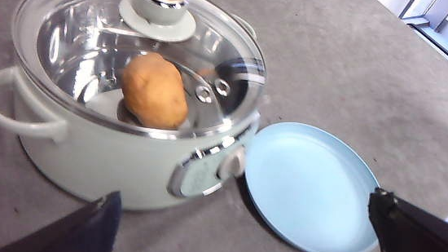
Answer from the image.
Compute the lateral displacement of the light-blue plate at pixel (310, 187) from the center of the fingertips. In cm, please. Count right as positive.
8.4

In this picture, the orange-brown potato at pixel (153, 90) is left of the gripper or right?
left

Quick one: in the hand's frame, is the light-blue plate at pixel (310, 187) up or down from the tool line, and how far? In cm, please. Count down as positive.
17.4

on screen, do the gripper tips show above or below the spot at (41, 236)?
above

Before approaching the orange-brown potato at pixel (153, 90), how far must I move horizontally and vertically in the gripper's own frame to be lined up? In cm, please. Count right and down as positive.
-9.3, 2.3

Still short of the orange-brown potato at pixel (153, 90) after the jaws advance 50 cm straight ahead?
no

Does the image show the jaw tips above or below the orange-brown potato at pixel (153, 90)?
below

